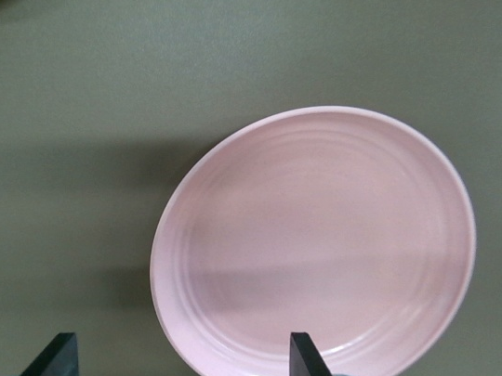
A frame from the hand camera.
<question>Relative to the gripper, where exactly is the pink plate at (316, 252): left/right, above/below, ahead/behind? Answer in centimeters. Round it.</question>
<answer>8 centimetres to the right, 2 centimetres up and 8 centimetres forward</answer>
